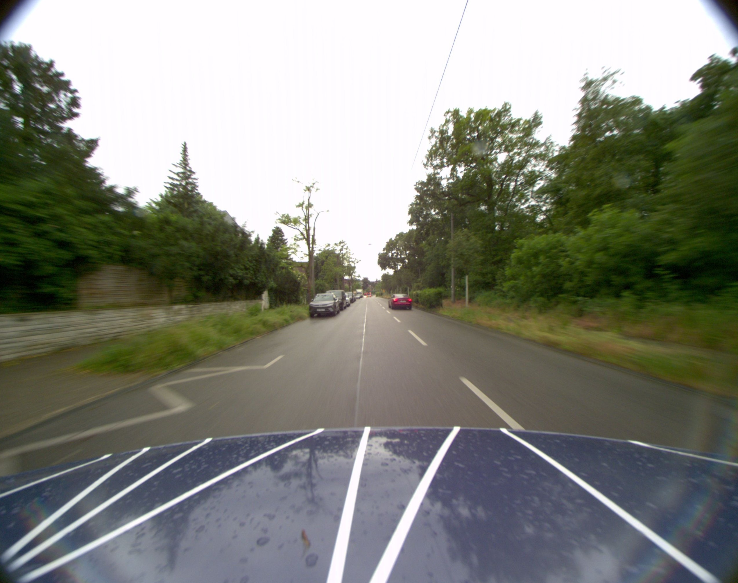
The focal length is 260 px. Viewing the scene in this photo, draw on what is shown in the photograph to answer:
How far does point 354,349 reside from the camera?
25.7 feet

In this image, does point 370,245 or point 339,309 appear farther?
point 370,245

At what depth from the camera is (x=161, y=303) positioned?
1126 centimetres

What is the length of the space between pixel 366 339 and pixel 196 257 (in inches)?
386

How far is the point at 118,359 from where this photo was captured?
5663 millimetres

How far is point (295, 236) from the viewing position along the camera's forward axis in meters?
25.8

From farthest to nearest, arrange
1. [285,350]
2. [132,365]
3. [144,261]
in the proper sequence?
1. [144,261]
2. [285,350]
3. [132,365]

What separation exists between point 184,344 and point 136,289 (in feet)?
19.6

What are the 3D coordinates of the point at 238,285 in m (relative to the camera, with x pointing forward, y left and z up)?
(17.73, 8.81, 0.42)

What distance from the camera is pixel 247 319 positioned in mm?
10485

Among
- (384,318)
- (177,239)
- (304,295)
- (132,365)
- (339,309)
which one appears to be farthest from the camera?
(304,295)

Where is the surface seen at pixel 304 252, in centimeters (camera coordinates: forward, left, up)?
(2483, 614, 363)

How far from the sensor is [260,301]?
20548 millimetres

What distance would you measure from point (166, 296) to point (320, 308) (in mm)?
8461

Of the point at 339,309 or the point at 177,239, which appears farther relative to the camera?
the point at 339,309

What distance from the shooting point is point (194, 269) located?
42.2ft

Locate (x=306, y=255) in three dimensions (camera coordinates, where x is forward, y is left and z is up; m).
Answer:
(28.23, 6.72, 3.87)

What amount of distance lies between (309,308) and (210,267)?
8.37 metres

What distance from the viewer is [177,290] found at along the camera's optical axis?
12243 millimetres

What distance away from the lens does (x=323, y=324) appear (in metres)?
14.5

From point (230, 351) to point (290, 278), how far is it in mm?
19967

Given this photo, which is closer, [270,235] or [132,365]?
[132,365]

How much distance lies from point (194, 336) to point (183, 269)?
17.2 ft
